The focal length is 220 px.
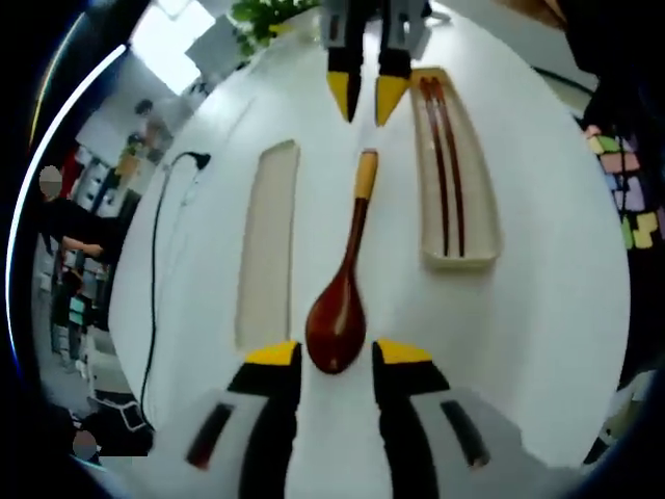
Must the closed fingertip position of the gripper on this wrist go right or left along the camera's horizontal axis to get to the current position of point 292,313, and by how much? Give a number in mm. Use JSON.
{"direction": "left", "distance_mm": 32}

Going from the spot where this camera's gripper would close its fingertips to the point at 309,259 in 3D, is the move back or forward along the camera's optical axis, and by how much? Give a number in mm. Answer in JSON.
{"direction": "forward", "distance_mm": 43}

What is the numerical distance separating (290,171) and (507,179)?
0.678 feet

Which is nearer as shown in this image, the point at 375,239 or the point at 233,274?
the point at 375,239

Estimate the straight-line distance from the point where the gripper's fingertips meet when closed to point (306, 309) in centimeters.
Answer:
3.6

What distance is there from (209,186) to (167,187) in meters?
0.272

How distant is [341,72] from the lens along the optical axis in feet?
0.430

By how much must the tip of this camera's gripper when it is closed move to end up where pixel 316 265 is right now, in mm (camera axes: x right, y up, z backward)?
(-14, 36, -39)

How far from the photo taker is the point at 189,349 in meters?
0.186

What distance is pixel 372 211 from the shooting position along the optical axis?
162 mm

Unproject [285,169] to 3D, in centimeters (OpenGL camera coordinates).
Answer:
(-5.8, 8.3, -22.1)

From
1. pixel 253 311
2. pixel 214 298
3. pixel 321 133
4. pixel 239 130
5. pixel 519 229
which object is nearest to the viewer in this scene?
pixel 519 229

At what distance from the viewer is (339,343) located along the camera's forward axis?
123 millimetres

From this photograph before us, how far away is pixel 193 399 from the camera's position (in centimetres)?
15.9

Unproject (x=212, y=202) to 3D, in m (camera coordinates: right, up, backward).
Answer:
(-0.178, 0.062, -0.265)

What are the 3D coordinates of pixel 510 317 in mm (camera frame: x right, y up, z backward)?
(106, -44, -97)

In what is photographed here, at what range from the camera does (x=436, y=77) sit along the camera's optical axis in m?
0.184

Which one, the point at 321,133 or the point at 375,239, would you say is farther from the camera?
the point at 321,133

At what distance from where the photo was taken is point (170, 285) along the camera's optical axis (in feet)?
0.799

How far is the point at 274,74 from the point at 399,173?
0.531m

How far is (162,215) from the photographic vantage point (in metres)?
0.356

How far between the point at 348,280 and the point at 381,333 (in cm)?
4.1

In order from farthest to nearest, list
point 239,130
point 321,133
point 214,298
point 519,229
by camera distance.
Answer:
point 239,130 → point 321,133 → point 214,298 → point 519,229

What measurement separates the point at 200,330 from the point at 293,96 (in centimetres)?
37.7

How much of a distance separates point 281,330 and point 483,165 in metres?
0.206

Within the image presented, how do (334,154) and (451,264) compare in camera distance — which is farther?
(334,154)

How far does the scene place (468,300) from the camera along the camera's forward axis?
4.45 inches
